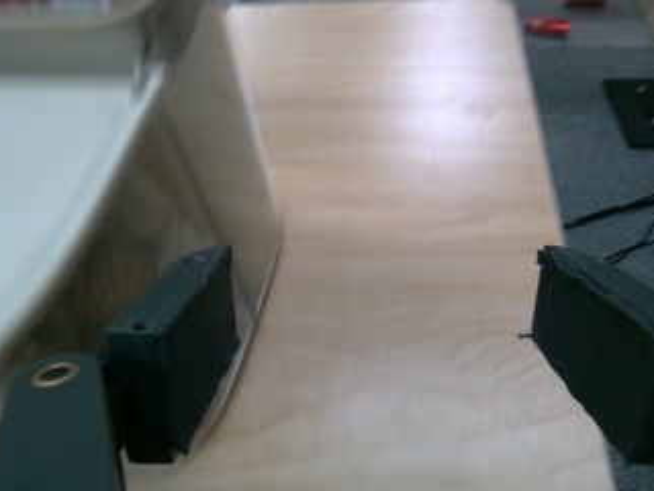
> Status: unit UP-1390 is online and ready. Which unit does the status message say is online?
UP-1390
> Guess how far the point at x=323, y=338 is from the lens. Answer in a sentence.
I'd say 19.8 cm.
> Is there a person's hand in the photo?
No, there isn't.
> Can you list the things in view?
Two dark gripper fingers, a light wooden tabletop, a pale curved object, black cables, a small red item and a grey floor.
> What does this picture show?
A robot gripper with two dark padded fingers is held over a light wood-grain surface, with a pale curved object on the left and a grey floor on the right.
